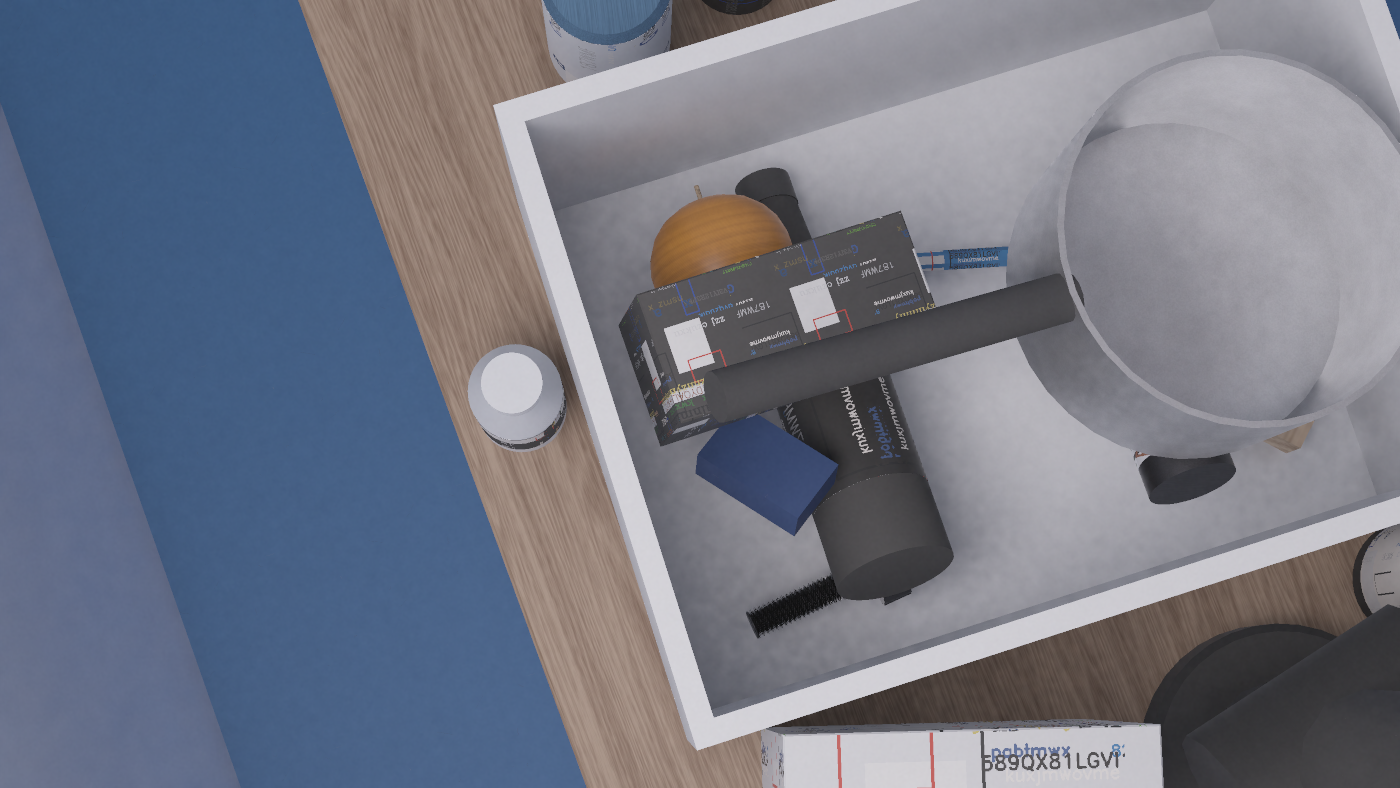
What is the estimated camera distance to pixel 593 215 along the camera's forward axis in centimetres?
130.8

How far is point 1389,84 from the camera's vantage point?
1.10 meters

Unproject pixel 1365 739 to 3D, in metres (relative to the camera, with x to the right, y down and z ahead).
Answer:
(0.282, 0.146, 1.036)

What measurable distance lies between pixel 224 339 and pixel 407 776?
419 mm

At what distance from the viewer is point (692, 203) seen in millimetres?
1218

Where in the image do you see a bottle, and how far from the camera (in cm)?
[517, 397], 119.2 cm

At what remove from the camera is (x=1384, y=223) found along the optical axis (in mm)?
1109

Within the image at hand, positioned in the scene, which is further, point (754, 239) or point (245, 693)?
point (245, 693)

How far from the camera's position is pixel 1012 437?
51.16 inches

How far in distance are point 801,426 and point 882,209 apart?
0.16 m

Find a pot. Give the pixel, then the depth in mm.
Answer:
(1174, 267), 1151 mm

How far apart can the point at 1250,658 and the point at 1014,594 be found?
125 millimetres

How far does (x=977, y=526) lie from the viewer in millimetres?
1293

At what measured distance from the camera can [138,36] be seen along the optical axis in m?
2.20

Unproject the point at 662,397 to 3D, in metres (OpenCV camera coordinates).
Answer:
(-0.017, 0.002, 1.135)

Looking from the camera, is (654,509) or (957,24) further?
(654,509)

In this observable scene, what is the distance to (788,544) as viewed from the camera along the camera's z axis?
4.232 feet

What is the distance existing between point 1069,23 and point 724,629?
361mm
